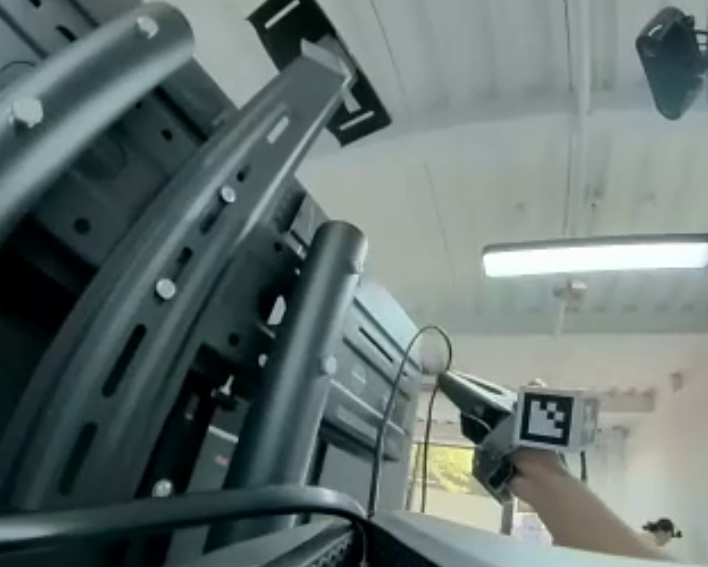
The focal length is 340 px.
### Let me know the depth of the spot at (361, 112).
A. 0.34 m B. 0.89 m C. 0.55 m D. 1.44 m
C.

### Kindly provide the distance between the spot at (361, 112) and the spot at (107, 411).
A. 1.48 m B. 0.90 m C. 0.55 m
C.

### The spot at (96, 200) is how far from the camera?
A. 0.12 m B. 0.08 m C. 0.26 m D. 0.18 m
D.

